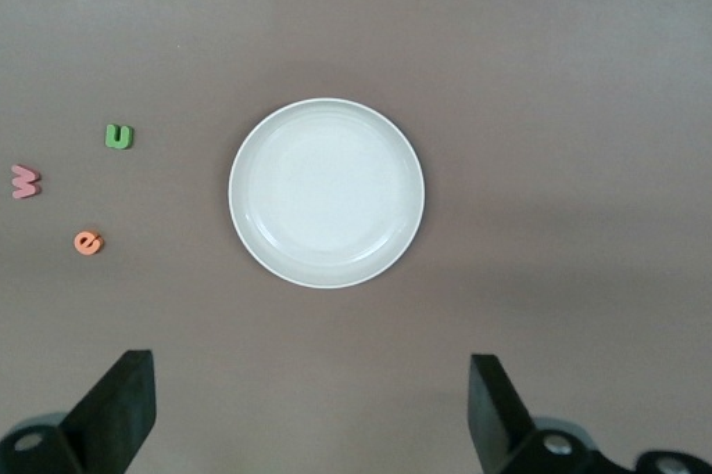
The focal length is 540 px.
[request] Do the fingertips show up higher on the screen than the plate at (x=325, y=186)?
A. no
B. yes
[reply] A
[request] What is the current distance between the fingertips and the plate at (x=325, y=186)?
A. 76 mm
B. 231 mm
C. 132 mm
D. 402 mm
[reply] D
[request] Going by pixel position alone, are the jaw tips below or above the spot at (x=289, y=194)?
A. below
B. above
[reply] A
